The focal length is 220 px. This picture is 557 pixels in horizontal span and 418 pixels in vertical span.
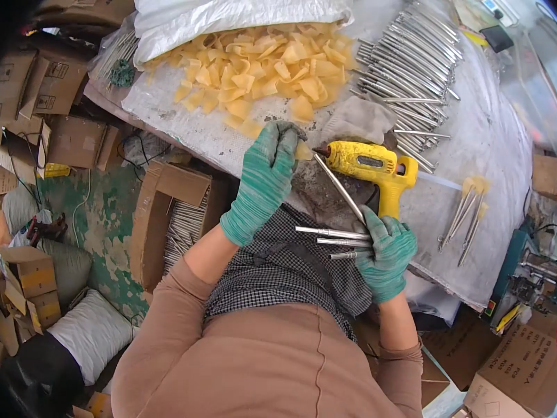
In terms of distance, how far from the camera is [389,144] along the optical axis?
30.3 cm

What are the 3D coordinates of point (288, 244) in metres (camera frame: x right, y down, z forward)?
(0.019, 0.069, 0.422)

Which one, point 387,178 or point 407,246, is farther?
point 387,178

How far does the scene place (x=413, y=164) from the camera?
28.8 centimetres

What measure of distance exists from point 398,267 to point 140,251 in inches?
29.36

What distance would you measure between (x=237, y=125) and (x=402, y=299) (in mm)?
384

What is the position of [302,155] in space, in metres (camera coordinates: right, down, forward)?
(0.029, -0.065, 0.254)

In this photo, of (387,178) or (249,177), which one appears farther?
(387,178)

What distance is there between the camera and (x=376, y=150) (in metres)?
0.267

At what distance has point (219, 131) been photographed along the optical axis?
13.18 inches

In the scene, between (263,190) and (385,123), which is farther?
(385,123)

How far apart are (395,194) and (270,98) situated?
255 mm

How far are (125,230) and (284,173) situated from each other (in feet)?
3.663

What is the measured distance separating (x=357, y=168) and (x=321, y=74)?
176 millimetres

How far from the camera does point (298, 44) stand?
272 millimetres

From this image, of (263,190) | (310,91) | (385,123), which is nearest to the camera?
(263,190)

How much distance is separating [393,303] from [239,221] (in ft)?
0.826

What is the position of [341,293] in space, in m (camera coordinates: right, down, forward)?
(0.133, 0.182, 0.425)

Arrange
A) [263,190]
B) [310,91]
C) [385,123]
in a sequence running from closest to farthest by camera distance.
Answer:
[263,190]
[385,123]
[310,91]

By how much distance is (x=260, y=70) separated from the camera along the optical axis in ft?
0.966

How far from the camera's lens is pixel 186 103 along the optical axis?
1.091 feet

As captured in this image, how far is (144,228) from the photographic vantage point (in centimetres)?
61.1

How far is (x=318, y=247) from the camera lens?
0.424 m
